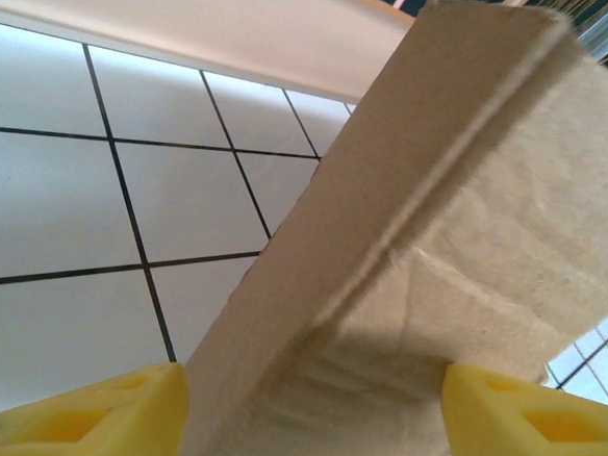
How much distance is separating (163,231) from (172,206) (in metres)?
0.023

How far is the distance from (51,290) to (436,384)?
202mm

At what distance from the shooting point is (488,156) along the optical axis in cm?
6.5

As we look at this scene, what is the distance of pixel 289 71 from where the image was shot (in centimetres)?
48.1

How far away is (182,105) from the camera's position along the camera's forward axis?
1.143 feet

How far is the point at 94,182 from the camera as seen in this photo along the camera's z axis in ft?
0.857

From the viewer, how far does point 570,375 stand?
0.463m

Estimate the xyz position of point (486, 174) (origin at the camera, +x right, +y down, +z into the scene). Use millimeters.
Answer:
(30, -9, 67)

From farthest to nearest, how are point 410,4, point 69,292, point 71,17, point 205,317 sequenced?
1. point 410,4
2. point 71,17
3. point 205,317
4. point 69,292

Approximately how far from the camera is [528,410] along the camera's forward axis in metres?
0.070

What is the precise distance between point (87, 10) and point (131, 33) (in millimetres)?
37

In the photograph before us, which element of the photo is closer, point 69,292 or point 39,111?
point 69,292

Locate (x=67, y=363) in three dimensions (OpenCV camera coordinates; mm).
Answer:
(-115, 66, 198)

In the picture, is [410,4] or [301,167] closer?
[301,167]

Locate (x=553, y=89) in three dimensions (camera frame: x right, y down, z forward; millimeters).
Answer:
(37, -21, 61)

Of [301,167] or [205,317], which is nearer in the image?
[205,317]

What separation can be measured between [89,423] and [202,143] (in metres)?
0.288

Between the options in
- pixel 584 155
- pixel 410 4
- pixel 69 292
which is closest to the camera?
pixel 584 155

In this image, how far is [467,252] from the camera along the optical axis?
0.242ft

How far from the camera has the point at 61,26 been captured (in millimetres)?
320

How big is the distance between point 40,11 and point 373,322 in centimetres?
36.8

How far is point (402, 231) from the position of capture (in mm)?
72

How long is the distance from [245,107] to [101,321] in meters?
0.248
